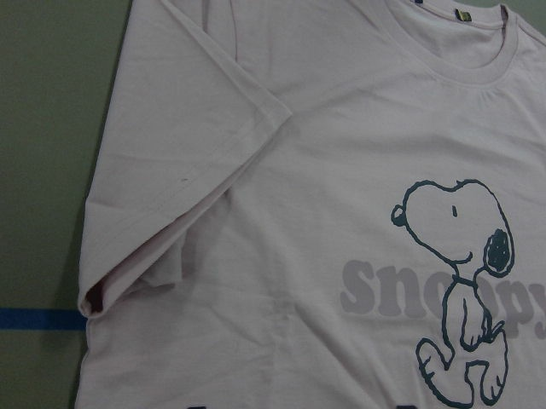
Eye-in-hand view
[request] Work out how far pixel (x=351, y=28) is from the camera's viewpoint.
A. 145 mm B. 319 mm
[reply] B.
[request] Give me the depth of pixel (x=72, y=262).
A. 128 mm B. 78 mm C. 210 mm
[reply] C.
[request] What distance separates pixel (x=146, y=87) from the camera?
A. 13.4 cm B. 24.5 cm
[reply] B.
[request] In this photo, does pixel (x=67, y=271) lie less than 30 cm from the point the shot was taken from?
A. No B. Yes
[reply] B.
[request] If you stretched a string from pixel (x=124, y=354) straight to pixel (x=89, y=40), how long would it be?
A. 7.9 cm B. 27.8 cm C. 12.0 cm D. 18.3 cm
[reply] D.
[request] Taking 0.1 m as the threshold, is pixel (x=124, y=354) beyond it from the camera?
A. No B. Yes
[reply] B.
